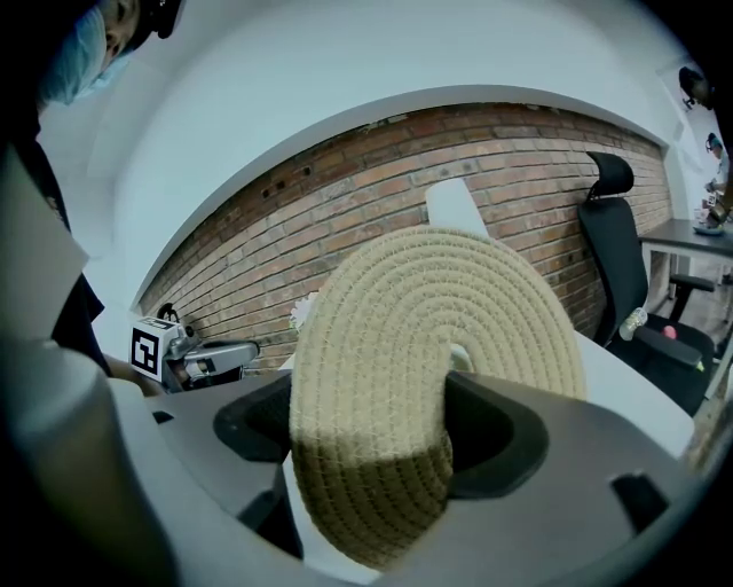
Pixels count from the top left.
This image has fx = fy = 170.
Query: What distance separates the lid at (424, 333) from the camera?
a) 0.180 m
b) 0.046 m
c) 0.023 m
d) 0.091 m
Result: d
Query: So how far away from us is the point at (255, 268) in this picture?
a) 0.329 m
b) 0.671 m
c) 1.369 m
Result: b
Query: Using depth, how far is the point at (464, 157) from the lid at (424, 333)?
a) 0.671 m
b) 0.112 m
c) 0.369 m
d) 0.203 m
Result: a
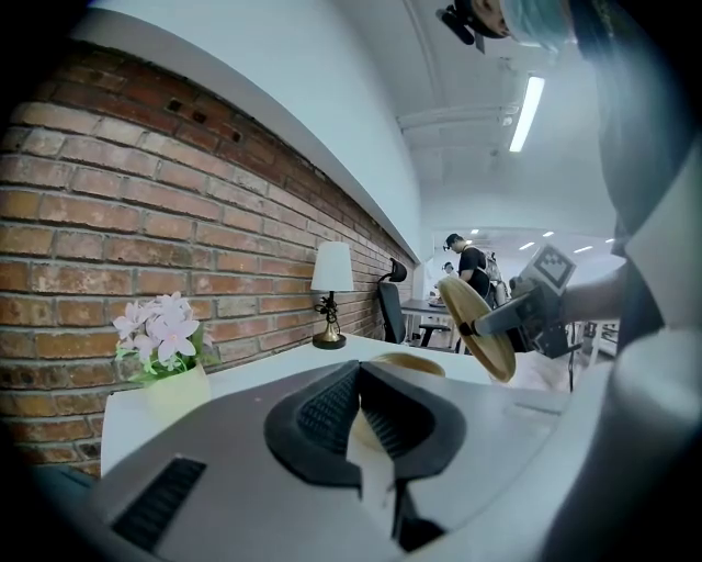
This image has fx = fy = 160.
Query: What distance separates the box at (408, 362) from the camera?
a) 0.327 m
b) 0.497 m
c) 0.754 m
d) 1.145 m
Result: a
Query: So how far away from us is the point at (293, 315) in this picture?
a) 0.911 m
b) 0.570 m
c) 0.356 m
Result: b
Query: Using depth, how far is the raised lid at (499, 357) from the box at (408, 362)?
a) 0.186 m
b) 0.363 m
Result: a
